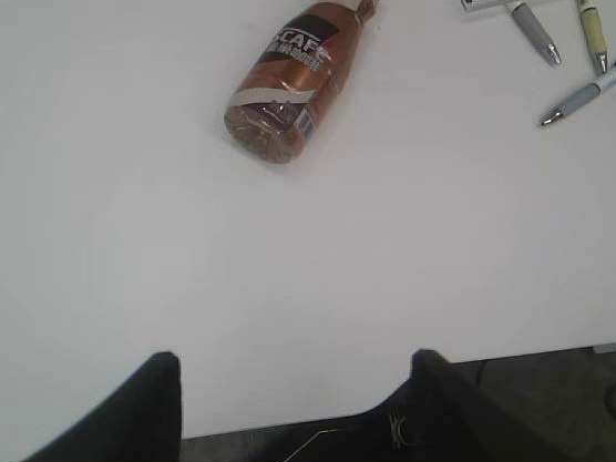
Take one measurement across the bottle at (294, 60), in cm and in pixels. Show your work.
Actual span ≈ 5.5 cm
Endpoints: (269, 43), (338, 91)
Span in the image = sqrt((338 - 269)^2 + (91 - 43)^2) = 84 px
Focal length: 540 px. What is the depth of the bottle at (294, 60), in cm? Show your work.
Depth = focal length * actual span / span in the image = 540 * 5.5 / 84 = 35.4 cm
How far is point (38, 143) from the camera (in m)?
0.38
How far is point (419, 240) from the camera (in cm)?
39.0
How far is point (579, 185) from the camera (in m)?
0.41
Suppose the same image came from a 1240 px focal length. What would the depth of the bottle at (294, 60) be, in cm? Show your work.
Depth = focal length * actual span / span in the image = 1240 * 5.5 / 84 = 81.2 cm
